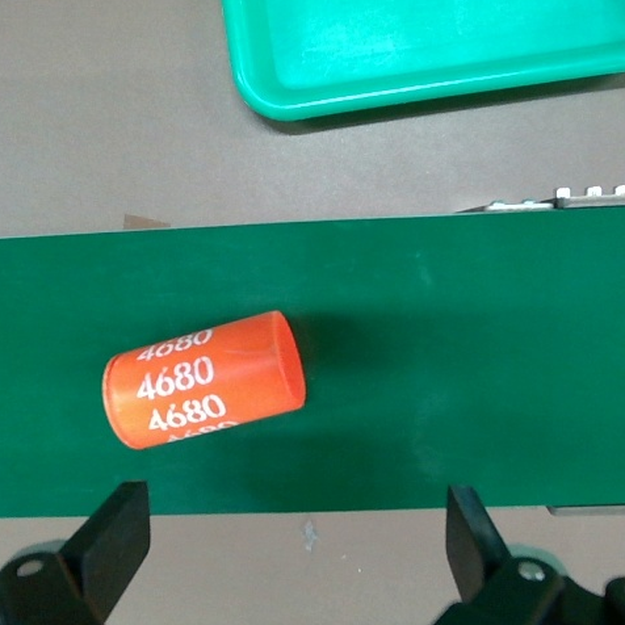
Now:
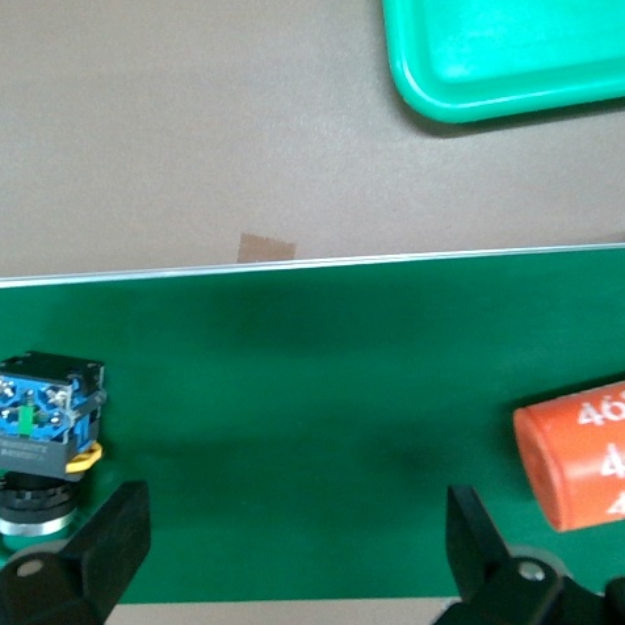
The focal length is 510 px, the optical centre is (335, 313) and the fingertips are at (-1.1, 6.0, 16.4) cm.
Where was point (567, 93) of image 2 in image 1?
[382, 96]
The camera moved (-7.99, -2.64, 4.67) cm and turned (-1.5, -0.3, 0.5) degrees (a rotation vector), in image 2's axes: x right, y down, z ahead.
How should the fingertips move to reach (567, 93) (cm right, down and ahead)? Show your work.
Same point in image 1: (382, 96)
Lens distortion: small
Without the rotation = (382, 96) rotated by (1.5, 0.3, -0.5) degrees = (383, 80)
Parallax in x = 383 - 567 = -184 px
Pixels from centre = 383 - 335 = 48 px
Depth = (focal length × move right - pixels from centre × move ahead) / parallax = (510 × (-7.99) - 48 × 4.67) / (-184) = (-4074.9 - 224.16) / (-184) = -4299.06 / (-184) = 23.4 cm
Right of the camera ≈ 10.7 cm
Down from the camera ≈ -10.2 cm
From the fingertips = (right, down, depth) - fingertips = (10.7, -10.2, 23.4) - (-1.1, 6.0, 16.4) = (11.8, -16.2, 7.0) cm
Between the fingers? no
